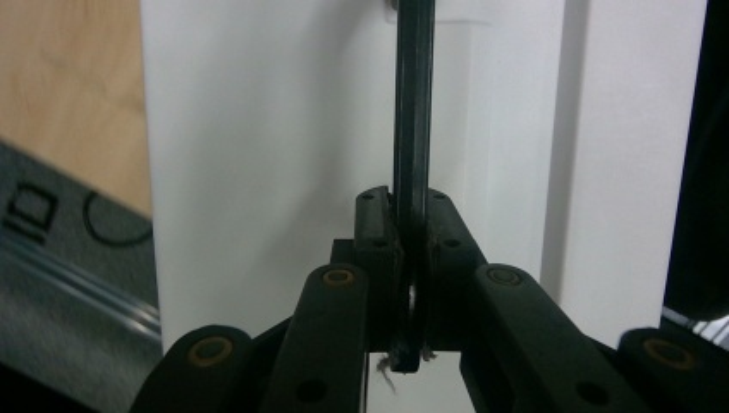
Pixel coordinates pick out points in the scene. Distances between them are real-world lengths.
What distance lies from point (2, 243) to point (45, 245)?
0.123m

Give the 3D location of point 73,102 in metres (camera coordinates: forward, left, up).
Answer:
(0.307, 0.242, 0.087)

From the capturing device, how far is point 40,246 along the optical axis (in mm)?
1054

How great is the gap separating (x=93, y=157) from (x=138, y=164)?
39 mm

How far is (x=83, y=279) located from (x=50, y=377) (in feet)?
1.187

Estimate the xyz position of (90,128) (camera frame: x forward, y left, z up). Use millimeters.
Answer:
(311, 231, 66)

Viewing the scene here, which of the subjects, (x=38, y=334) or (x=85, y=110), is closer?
(x=85, y=110)

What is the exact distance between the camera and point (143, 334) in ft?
3.609

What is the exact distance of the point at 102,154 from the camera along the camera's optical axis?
31.6 cm

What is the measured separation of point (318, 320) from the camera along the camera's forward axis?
0.062 meters

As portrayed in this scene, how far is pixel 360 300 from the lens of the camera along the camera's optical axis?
6.7cm

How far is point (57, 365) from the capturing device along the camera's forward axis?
3.726ft

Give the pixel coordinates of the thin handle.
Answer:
(413, 128)

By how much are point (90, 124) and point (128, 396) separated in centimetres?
118.1

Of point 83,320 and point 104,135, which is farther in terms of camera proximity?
point 83,320

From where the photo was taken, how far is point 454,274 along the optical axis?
0.259 feet

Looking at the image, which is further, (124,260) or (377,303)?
(124,260)

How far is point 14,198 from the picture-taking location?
1026mm
